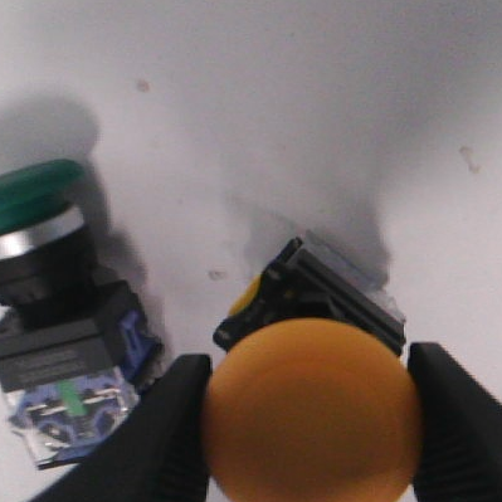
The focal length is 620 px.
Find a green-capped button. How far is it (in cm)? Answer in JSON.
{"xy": [19, 198], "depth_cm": 15.6}
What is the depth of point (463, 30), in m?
0.173
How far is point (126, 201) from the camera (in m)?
0.190
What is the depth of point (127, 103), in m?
0.184
